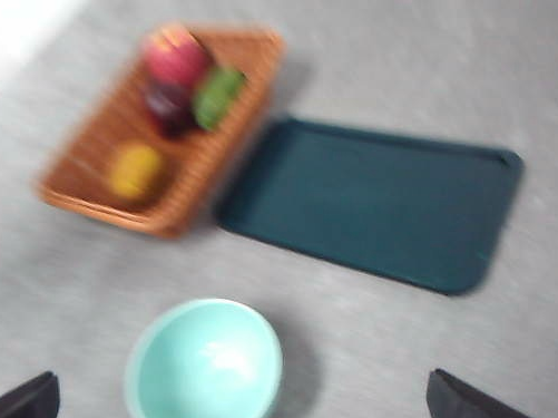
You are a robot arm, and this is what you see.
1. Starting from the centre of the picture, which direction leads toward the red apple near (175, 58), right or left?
left
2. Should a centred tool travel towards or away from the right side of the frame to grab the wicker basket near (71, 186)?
away from
